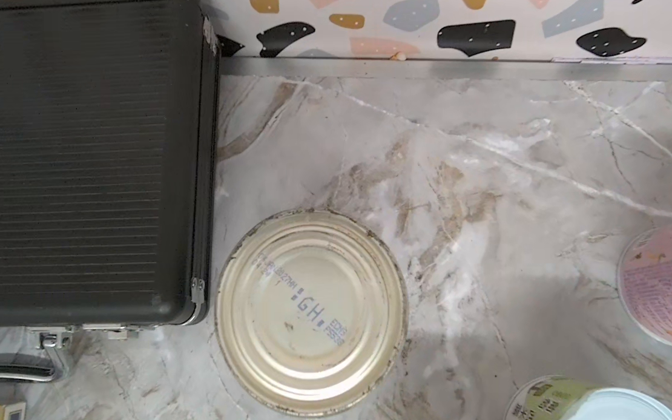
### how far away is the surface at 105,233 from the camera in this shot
0.234 meters

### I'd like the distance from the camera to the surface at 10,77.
0.262 meters

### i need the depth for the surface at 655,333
0.258 meters

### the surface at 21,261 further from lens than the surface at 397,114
No

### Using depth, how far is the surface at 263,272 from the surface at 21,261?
0.162 meters

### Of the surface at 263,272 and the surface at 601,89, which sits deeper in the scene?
The surface at 601,89

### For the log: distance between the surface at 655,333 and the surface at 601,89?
0.164 meters

